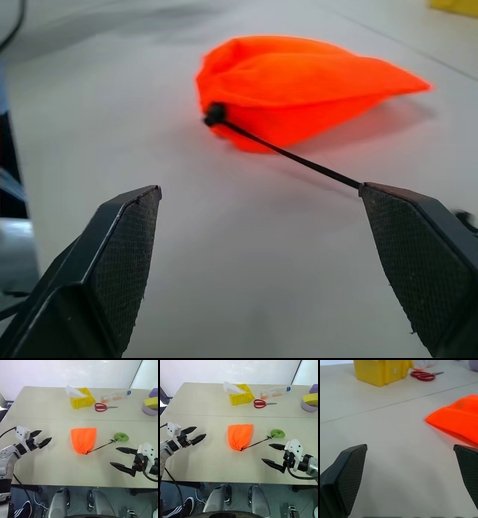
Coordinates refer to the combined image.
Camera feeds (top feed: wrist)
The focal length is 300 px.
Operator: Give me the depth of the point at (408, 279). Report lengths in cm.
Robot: About 7.3 cm
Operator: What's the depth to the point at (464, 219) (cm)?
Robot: About 16.6 cm
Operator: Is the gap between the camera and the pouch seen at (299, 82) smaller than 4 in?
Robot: No
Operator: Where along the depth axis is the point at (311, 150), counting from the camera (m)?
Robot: About 0.216 m
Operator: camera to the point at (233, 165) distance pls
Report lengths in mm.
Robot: About 212 mm
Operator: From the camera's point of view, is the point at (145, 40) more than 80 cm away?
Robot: No
